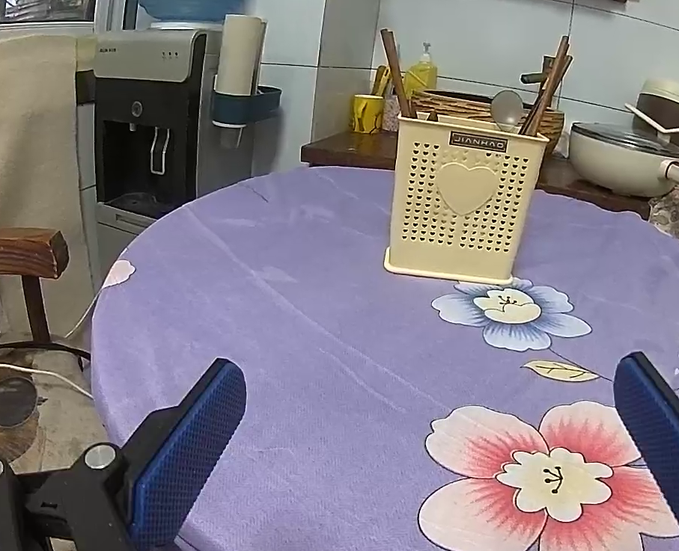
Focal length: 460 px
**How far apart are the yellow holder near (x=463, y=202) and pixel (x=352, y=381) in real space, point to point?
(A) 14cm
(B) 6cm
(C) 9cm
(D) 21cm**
(D) 21cm

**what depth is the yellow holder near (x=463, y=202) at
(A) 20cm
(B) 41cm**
(B) 41cm

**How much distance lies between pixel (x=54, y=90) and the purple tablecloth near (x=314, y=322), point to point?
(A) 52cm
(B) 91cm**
(B) 91cm

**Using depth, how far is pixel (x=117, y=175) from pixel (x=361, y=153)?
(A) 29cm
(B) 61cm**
(B) 61cm

